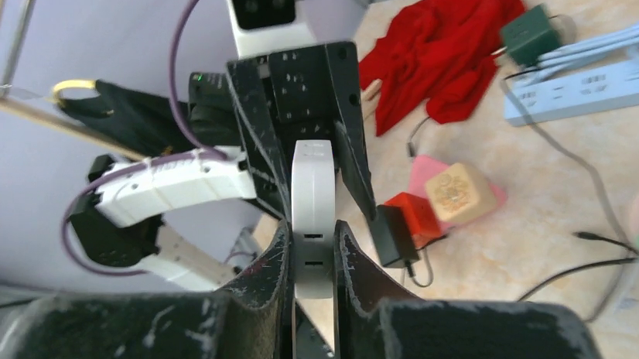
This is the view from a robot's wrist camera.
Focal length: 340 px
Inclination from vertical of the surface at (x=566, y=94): 88°
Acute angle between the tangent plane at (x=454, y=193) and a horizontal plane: 14°
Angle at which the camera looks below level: 33°
